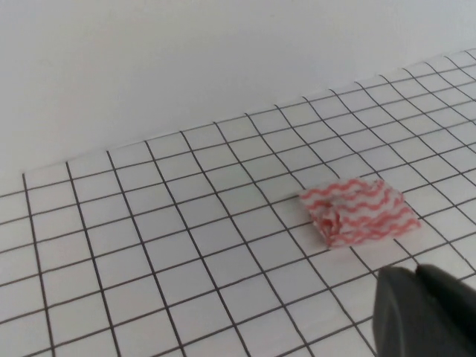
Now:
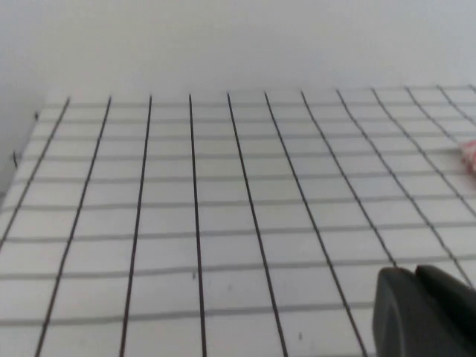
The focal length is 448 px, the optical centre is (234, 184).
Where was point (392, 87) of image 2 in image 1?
[236, 123]
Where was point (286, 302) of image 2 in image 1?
out of view
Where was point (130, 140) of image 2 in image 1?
out of view
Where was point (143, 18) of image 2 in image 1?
out of view
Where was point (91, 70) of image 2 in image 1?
out of view
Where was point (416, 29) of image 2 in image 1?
[247, 71]
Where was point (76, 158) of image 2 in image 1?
out of view
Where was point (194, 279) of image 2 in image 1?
out of view
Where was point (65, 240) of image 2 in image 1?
out of view
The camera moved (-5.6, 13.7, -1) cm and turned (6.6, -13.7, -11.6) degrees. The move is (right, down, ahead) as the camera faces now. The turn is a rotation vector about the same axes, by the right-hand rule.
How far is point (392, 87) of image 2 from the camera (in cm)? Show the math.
Same point in image 1: (236, 123)
Lens distortion: small
Corrected for the turn = (236, 123) rotated by (-6.6, 13.7, 11.6) degrees = (352, 186)
Shift in y = 186 - 87 = 99 px
Pixels from centre = 186 - 184 = 2 px
Depth = (focal length × move down - pixels from centre × move ahead) / shift = (448 × 13.7 - 2 × (-1)) / 99 = (6137.6 - (-2)) / 99 = 6139.6 / 99 = 62.0 cm
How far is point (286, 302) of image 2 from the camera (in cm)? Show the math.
Same point in image 1: out of view, so can't triangulate
Depth ≈ 31.4 cm
